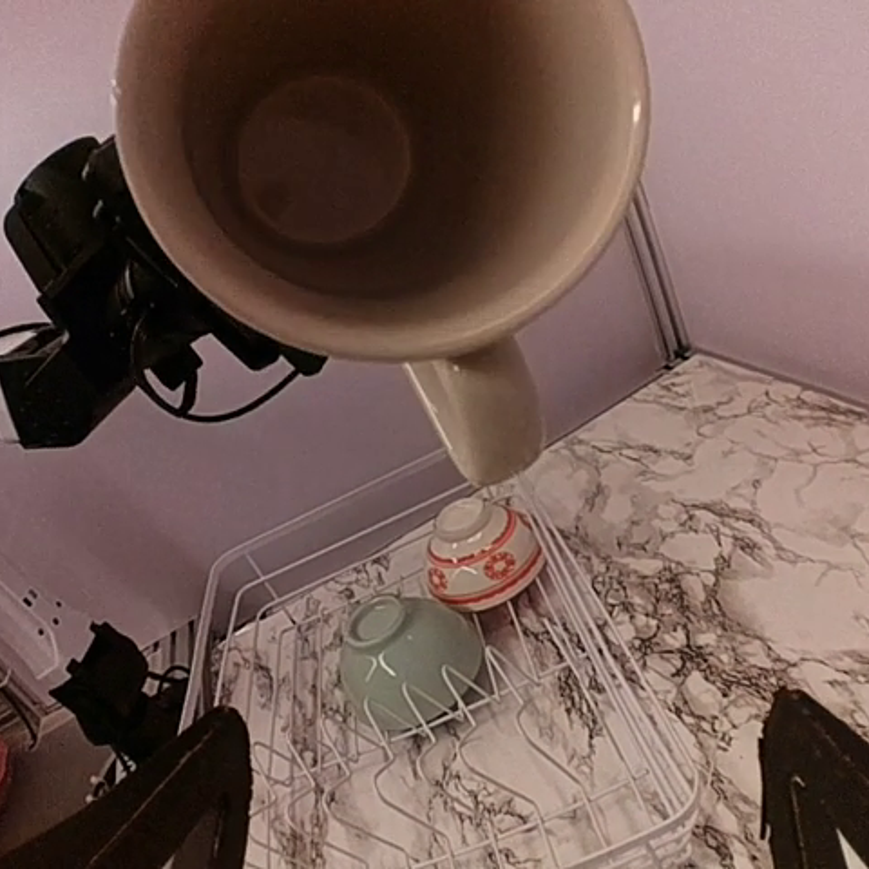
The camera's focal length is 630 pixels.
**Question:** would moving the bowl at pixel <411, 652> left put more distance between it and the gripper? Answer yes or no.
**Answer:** Yes.

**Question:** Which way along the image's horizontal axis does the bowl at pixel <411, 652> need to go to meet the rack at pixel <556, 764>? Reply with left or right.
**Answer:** Right.

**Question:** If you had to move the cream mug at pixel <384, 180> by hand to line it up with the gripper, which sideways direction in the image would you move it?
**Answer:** Right.

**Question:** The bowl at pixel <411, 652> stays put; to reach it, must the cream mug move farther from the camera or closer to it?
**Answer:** Farther.

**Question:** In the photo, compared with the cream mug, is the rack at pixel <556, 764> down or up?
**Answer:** Down.

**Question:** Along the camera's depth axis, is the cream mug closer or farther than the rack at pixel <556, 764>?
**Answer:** Closer.

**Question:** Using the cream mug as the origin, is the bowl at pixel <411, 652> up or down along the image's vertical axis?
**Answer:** Down.

